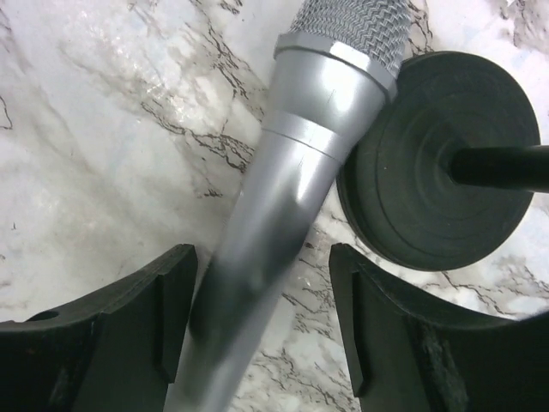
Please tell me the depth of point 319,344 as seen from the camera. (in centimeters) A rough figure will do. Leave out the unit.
18
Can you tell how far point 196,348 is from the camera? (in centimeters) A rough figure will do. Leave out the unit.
14
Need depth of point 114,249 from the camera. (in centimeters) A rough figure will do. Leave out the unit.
15
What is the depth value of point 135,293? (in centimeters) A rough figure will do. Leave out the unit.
9
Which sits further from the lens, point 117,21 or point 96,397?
point 117,21
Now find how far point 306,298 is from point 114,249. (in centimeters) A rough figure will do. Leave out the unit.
9
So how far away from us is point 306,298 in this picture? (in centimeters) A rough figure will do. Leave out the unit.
17
